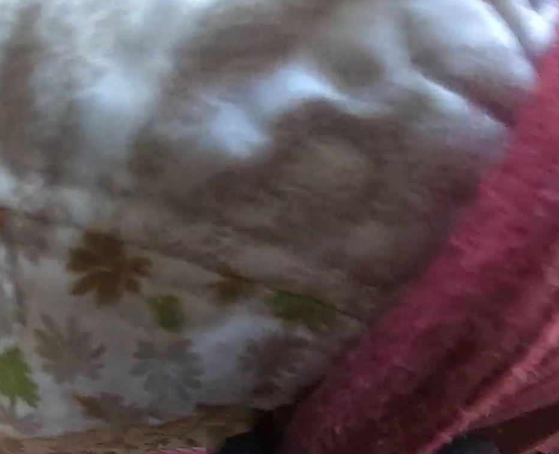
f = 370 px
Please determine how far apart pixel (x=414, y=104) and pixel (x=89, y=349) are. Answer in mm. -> 64 millimeters
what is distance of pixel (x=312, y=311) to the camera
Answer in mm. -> 63 millimeters
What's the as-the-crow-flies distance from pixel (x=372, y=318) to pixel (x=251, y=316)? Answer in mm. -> 23 millimeters
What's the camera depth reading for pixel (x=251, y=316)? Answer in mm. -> 61 millimeters
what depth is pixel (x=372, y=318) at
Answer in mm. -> 66 millimeters
